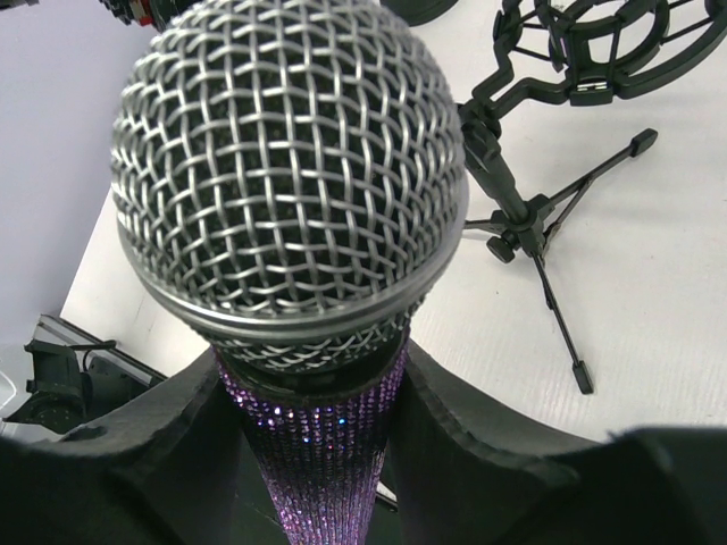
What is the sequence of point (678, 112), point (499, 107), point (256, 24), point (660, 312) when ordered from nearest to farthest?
point (256, 24) < point (499, 107) < point (660, 312) < point (678, 112)

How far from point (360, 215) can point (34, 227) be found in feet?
2.946

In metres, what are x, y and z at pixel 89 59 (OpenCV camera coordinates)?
(-0.471, -0.365, 0.788)

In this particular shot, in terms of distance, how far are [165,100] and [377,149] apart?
2.8 centimetres

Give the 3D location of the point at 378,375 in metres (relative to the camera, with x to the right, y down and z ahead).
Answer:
(0.002, 0.019, 0.089)

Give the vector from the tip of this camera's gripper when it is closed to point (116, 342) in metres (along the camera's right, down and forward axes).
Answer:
(-0.333, 0.080, 0.503)

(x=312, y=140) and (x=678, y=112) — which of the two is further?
(x=678, y=112)

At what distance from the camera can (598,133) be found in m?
0.408

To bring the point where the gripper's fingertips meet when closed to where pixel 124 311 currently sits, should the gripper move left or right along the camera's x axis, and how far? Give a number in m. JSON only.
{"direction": "left", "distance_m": 0.328}

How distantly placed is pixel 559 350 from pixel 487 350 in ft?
0.173

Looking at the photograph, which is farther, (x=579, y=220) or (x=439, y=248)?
(x=579, y=220)

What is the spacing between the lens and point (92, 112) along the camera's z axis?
31.84 inches

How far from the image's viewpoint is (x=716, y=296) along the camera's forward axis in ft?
1.107

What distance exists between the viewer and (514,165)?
0.436 metres

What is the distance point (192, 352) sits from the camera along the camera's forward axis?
572 mm

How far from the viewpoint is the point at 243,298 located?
0.219ft

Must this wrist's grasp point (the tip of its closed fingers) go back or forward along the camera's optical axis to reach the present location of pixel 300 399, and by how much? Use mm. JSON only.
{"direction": "back", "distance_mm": 58}

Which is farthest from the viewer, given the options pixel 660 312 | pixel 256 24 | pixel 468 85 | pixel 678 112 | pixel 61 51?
pixel 61 51

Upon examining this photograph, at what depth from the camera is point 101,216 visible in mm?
771

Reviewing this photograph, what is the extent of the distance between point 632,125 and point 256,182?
41.4cm

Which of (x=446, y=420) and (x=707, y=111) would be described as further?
(x=707, y=111)

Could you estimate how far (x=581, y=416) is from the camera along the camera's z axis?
1.161 ft

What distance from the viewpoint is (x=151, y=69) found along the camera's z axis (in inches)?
2.44

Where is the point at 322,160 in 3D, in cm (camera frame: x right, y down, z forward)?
(-0.6, -1.4, 6.1)

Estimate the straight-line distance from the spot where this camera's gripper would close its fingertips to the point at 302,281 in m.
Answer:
0.085

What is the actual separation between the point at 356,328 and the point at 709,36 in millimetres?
222
